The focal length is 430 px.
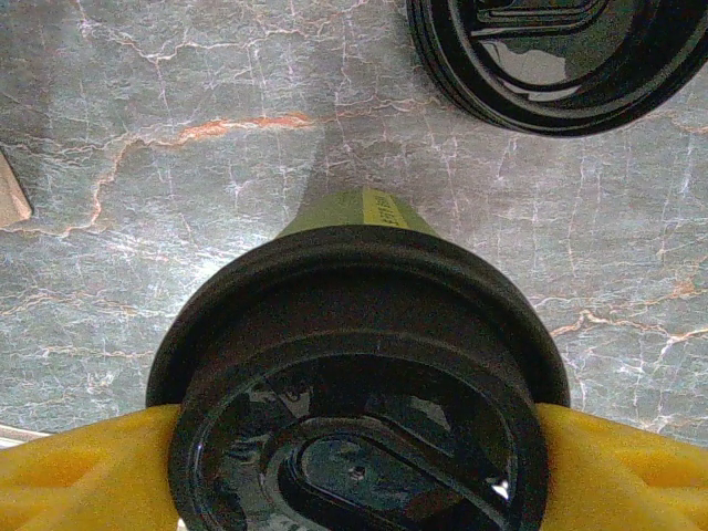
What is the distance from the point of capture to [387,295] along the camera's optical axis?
0.073 meters

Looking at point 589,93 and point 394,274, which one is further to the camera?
point 589,93

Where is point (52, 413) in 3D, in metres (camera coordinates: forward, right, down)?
(0.225, -0.160, 0.079)

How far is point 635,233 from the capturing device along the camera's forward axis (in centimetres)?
18.9

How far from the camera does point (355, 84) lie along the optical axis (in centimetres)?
16.7

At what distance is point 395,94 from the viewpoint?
0.554ft

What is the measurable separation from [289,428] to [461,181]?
133 mm

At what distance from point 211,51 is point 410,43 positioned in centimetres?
7.6

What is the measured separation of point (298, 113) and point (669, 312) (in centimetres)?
19.3

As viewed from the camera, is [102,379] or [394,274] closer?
[394,274]

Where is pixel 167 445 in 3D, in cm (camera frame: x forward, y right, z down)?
(7.8, -3.5, 3.3)

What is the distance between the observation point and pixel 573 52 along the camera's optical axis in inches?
5.42

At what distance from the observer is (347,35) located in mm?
161

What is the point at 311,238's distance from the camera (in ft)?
0.249

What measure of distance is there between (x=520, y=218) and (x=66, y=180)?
0.194 m

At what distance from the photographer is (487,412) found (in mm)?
75

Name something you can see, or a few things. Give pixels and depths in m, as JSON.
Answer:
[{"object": "loose lid", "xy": [564, 55], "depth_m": 0.138}, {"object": "takeout coffee", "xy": [354, 365], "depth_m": 0.075}]

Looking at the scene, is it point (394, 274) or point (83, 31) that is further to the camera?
point (83, 31)
